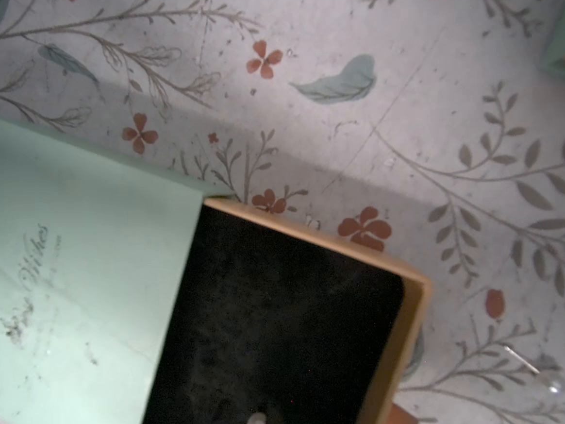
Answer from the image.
Need to know the nearer one: pixel (x=173, y=237) or pixel (x=211, y=106). Answer in JSON.
=> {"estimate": "pixel (x=173, y=237)"}
Quick one: depth of pixel (x=369, y=317) (cm)? Answer in JSON.
=> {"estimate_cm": 10.2}
Distance of pixel (x=318, y=415) from the lens (cm)? Answer in JSON.
=> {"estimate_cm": 10.4}
What is the Euclidean distance between pixel (x=132, y=263) and pixel (x=211, y=106) (cm)? Answer in JSON.
=> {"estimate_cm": 6.3}
Tell me the distance from the viewpoint to pixel (x=395, y=240). Use cm. Answer in JSON.
=> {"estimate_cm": 11.9}
Could you tell me how far apart pixel (x=318, y=415) and pixel (x=173, y=237) really are (cm)? Answer in JSON.
=> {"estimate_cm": 7.1}
Pixel (x=525, y=409) vs pixel (x=132, y=263): how much deeper into the scene is the first (cm)? Answer in JSON.
=> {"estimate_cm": 2.5}
Judging from the image, how far is pixel (x=525, y=409) from pixel (x=395, y=240) (cm)? Answer in JSON.
=> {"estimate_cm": 7.0}
